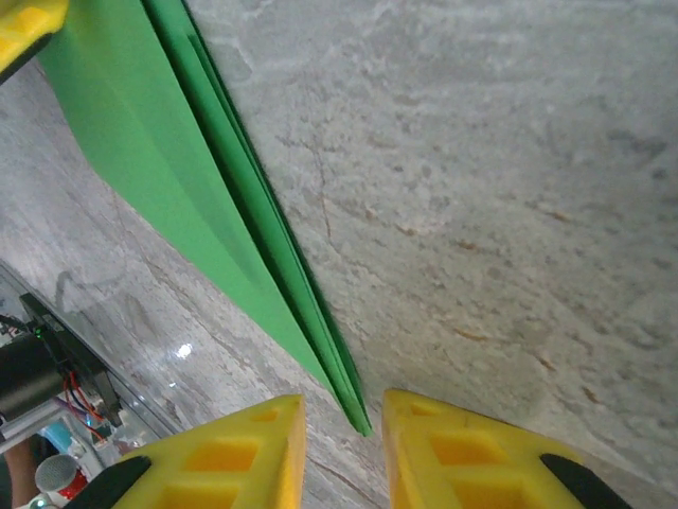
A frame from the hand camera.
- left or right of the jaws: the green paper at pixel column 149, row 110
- Looks like left.
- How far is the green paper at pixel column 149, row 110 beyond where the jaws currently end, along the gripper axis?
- 4.6 cm or so.
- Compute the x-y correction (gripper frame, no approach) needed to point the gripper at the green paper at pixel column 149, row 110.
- The gripper should go 5.2 cm to the left and 6.0 cm up.
